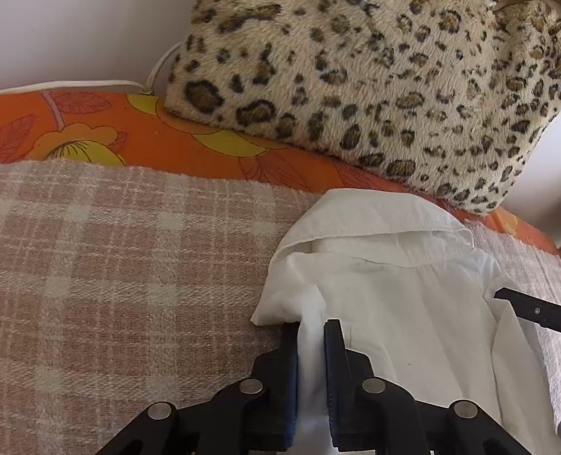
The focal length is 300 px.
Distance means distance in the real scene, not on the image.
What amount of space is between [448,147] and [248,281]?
21.2 centimetres

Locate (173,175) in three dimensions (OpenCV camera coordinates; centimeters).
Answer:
(-5.9, -2.9, 15.6)

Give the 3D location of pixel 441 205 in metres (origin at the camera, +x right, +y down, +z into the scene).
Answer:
(0.154, -0.024, 0.256)

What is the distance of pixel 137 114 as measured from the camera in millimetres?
177

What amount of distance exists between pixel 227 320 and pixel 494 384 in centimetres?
17.4

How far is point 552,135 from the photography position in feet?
1.054

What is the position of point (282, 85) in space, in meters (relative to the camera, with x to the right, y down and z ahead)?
(0.000, -0.093, 0.179)

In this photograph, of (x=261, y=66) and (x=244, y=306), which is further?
(x=261, y=66)

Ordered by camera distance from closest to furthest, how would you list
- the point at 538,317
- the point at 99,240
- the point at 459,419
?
the point at 459,419 → the point at 99,240 → the point at 538,317

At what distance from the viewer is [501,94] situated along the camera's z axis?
199mm

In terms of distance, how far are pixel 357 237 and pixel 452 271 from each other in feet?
0.276

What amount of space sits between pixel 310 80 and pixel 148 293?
0.523 ft

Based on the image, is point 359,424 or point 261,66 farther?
point 261,66

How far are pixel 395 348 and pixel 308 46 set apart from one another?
0.186m

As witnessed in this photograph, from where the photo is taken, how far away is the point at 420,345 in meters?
0.136

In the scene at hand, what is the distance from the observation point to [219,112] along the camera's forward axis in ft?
0.608

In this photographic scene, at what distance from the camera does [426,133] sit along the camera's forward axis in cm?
21.6

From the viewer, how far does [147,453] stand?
4.9 centimetres

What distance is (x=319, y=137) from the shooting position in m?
0.205

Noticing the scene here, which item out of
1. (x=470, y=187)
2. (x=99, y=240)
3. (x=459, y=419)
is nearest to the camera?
(x=459, y=419)

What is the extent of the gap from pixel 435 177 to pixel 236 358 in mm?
228

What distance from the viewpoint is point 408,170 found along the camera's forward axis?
23.2 centimetres
